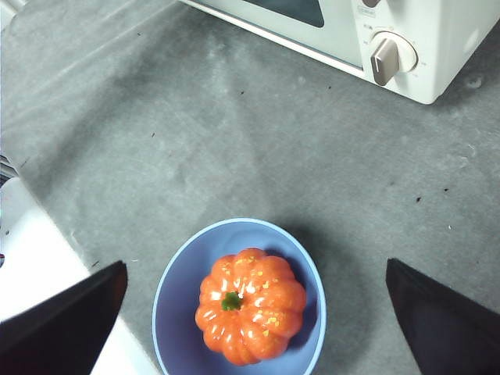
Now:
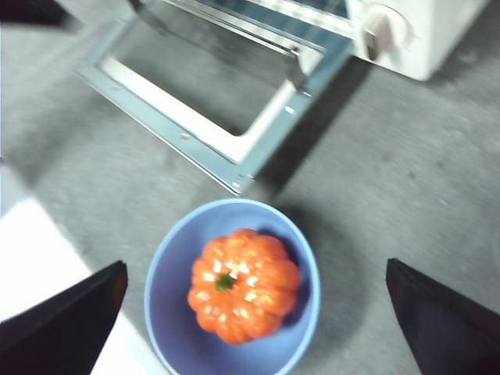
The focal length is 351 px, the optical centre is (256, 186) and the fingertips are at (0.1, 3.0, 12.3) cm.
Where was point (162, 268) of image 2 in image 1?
[170, 285]
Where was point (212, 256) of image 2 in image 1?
[221, 275]
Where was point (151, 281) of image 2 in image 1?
[158, 299]
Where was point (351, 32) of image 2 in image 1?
[359, 56]
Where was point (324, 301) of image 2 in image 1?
[330, 324]
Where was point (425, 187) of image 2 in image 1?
[431, 211]
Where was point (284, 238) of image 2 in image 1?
[291, 259]
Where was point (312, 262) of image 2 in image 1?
[318, 283]
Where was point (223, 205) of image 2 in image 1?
[231, 223]
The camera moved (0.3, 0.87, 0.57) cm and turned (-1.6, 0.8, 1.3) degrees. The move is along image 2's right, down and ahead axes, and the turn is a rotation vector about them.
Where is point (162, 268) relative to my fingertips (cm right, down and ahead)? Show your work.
Same point in image 1: (170, 285)
Lens distortion: small
Corrected for the turn = (170, 285) rotated by (1.6, -0.8, -1.3) degrees = (168, 277)
Disparity in y = 277 − 268 = 9 px, too small to triangulate
Depth by eye ≈ 28.3 cm
Right of the camera = (x − centre x) × depth / focal length = (162 − 256) × 28.3 / 351 = -7.6 cm
Down from the camera = (y − centre y) × depth / focal length = (268 − 186) × 28.3 / 351 = 6.6 cm
From the fingertips = (right, down, depth) − fingertips = (-7.6, 6.6, 28.3) − (0.1, 3.0, 12.3) = (-7.7, 3.6, 16.0) cm
Between the fingers? no
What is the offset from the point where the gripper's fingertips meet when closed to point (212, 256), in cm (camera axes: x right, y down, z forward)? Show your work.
Same point in image 1: (221, 275)
Lens distortion: small
Corrected for the turn = (221, 275) rotated by (1.6, -0.8, -1.3) degrees = (218, 266)
Disparity in y = 266 − 256 = 10 px
Pixels from centre = 266 − 186 = 80 px
Depth = (focal length × move down − pixels from centre × move ahead) / disparity = (351 × 0.87 − 80 × 0.57) / 10 = (305.37 − 45.6) / 10 = 259.77 / 10 = 26.0 cm
Right of the camera = (x − centre x) × depth / focal length = (212 − 256) × 26.0 / 351 = -3.3 cm
Down from the camera = (y − centre y) × depth / focal length = (256 − 186) × 26.0 / 351 = 5.2 cm
From the fingertips = (right, down, depth) − fingertips = (-3.3, 5.2, 26.0) − (0.1, 3.0, 12.3) = (-3.4, 2.2, 13.7) cm
Between the fingers? no
